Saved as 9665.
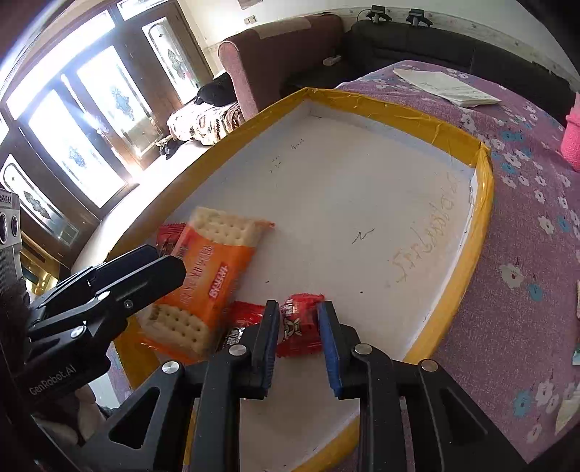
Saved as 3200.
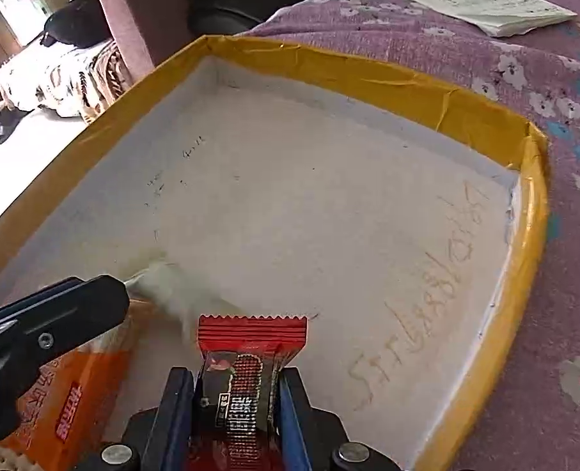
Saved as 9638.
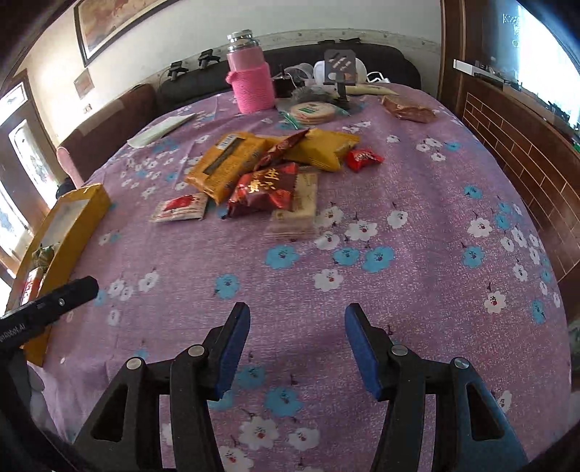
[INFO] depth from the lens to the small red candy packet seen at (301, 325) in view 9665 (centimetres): 11.2
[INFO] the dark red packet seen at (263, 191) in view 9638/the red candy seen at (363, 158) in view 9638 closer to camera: dark red packet
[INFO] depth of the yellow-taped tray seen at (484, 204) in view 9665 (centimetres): 10.5
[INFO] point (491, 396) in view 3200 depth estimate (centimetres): 13.2
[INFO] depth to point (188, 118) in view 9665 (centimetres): 160.5
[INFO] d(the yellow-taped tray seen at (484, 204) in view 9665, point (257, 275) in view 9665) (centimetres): 16.6
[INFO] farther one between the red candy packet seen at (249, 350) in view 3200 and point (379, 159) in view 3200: point (379, 159) in view 3200
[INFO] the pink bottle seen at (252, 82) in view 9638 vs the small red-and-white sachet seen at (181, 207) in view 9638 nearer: small red-and-white sachet
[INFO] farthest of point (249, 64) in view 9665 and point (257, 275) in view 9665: point (249, 64) in view 9665
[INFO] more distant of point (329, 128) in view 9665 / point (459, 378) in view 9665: point (329, 128) in view 9665
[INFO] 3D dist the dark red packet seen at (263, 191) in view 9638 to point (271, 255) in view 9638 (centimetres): 5.2
